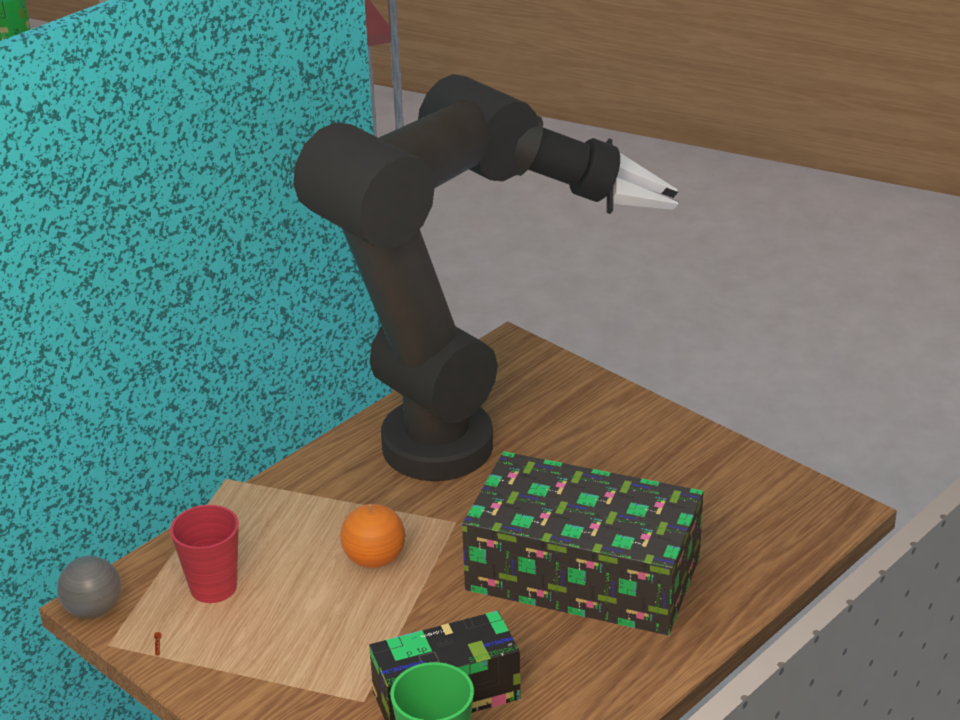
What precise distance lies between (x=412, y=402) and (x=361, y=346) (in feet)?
1.679

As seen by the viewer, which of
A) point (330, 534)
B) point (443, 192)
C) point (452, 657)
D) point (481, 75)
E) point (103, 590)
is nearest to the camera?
point (452, 657)

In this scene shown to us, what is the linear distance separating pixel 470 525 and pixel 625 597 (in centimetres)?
17.7

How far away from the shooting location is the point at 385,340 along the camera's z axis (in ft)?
6.566

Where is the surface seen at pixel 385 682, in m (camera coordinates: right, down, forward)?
(-0.091, 0.310, 1.673)

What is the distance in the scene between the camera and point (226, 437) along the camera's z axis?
2371mm

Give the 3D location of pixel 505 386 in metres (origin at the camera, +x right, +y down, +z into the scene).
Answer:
(0.032, 0.033, 2.190)

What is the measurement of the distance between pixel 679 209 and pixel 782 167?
0.316 m

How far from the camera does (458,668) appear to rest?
5.330ft

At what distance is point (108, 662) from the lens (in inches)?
71.02

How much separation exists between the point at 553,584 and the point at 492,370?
0.967 ft

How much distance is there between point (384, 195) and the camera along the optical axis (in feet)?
5.804

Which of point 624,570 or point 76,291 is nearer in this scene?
point 624,570

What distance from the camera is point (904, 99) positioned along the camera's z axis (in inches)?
151.04

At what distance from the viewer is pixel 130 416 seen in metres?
2.222

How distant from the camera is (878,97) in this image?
3861mm

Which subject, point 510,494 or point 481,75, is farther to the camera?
point 481,75
